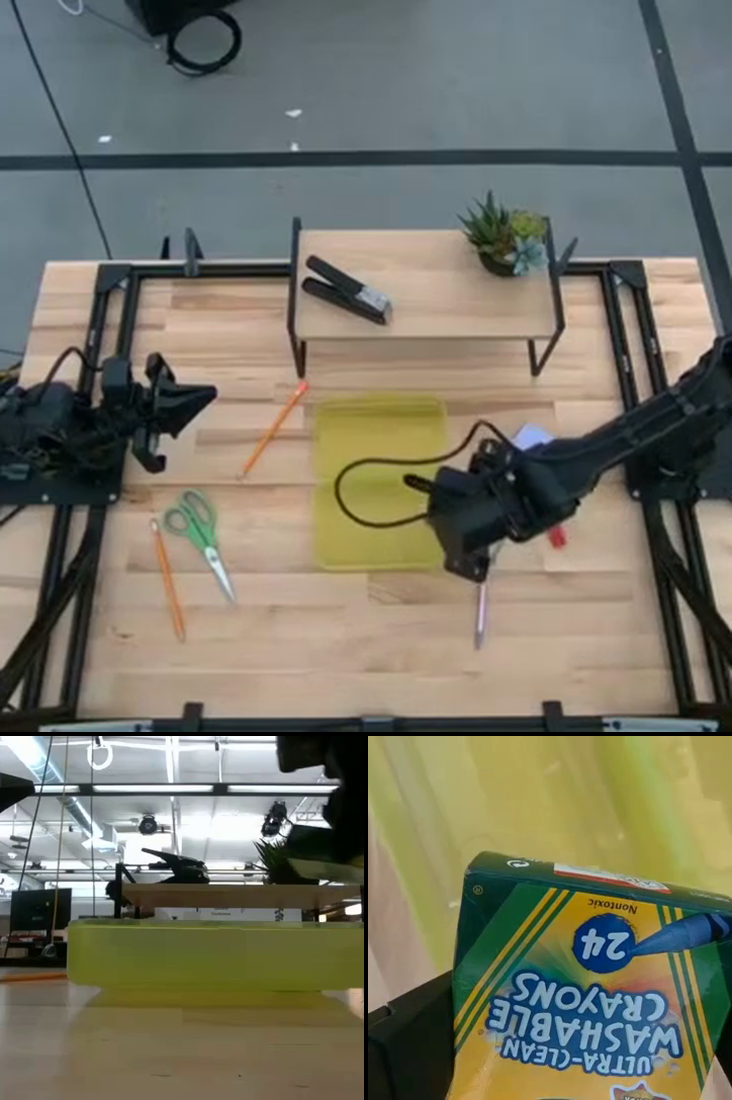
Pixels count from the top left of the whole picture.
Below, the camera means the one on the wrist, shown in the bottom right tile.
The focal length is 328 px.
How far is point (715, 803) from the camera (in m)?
0.213
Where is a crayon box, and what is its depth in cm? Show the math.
Location: (601, 979)
Opposite edges: (453, 974), (730, 1007)
Size in the image = sqrt((730 - 453)**2 + (1007 - 974)**2) = 279 px
Physical size ~ 6.6 cm
Depth = focal length * physical size / size in the image = 328 * 6.6 / 279 = 7.8 cm
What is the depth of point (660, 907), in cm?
7.2
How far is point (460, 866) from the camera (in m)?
0.200
